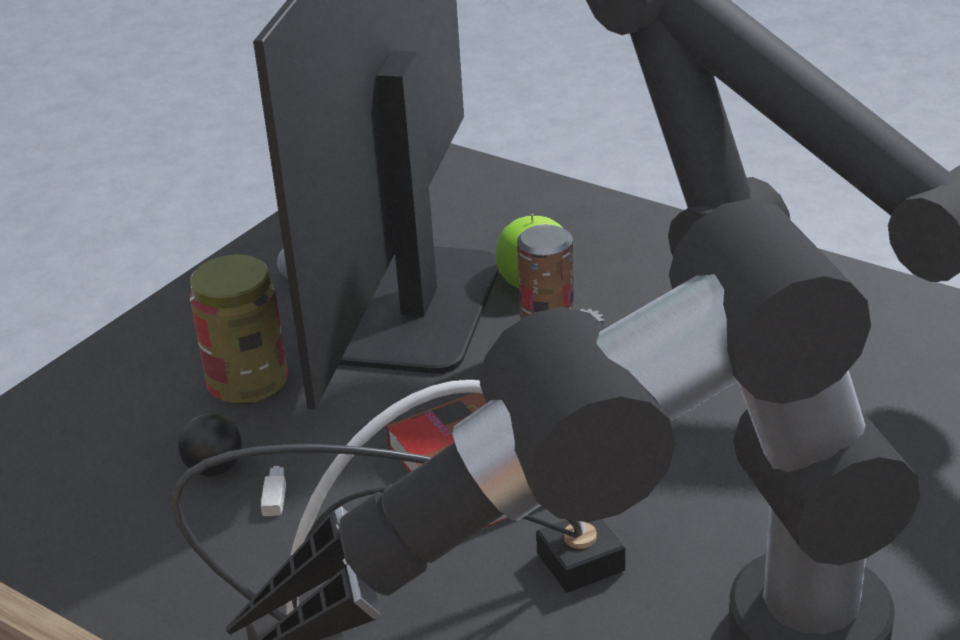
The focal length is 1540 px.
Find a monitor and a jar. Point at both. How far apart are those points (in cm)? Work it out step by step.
Monitor: at (368, 183), depth ≈ 144.0 cm
Jar: at (238, 329), depth ≈ 143.3 cm
Difference in the image plane ≈ 18.2 cm
Depth difference = 144.0 - 143.3 = 0.7 cm
Distance = √(difference in the image plane² + depth difference²) = √(18.2² + 0.7²) = 18.2 cm
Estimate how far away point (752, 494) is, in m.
1.341
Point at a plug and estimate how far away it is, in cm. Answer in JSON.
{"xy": [273, 492], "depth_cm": 135.8}
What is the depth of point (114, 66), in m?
4.389
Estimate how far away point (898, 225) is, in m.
1.357
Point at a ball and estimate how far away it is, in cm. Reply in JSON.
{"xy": [209, 442], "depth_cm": 136.6}
